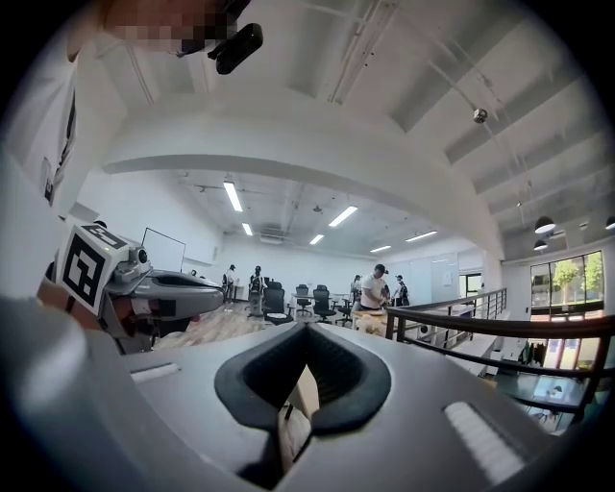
- Please estimate how far pixel (x=293, y=258) lies from pixel (x=398, y=315). Report lengths in m. Reply in plain English.
- Close to 4.83 metres.
- Tell me the distance from the camera to pixel (x=398, y=315). Report lengths in m. Reply in plain English.
- Somewhere near 1.12 metres.
- What depth does the camera see pixel (x=333, y=248) at? Report lengths in m. Reply in plain English.
- I'd estimate 5.91 metres.
